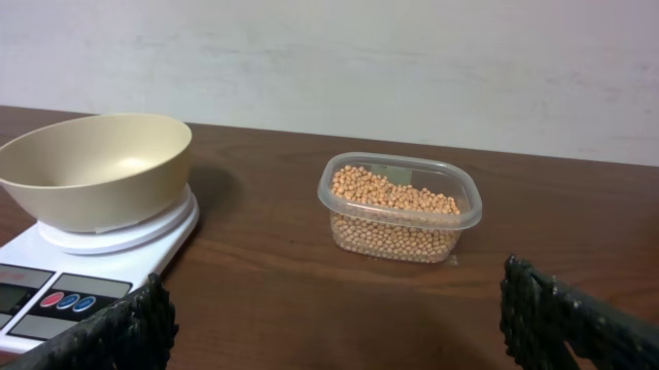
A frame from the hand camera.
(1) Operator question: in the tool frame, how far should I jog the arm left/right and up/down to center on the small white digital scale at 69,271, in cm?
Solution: left by 22.3 cm and down by 11.8 cm
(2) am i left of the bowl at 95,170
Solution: no
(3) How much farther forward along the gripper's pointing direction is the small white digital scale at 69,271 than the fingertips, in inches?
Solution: 6.1 in
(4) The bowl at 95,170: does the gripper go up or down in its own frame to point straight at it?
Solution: down
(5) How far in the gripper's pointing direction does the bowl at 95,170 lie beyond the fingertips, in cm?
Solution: 27.8 cm
